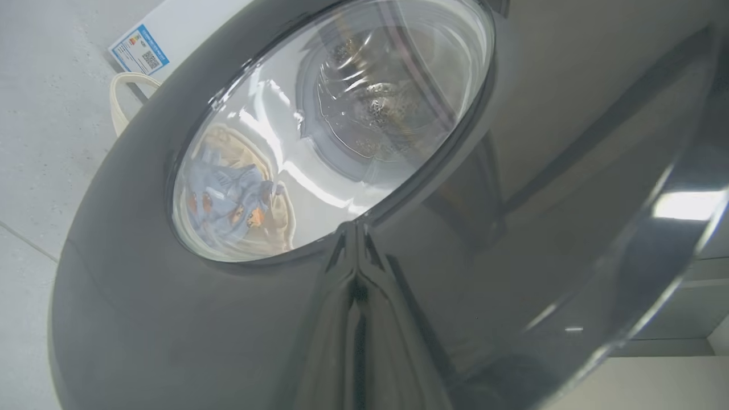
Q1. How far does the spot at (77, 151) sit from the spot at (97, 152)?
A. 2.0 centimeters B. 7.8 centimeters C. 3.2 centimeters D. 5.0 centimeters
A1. C

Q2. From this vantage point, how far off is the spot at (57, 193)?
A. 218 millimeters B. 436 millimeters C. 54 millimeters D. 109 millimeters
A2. B

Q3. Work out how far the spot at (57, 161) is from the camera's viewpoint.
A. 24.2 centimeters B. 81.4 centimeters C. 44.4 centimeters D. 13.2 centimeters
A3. C

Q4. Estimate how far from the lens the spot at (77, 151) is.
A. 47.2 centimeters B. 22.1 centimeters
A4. A

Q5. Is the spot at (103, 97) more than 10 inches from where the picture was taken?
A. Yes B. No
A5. A

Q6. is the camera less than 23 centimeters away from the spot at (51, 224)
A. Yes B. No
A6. B

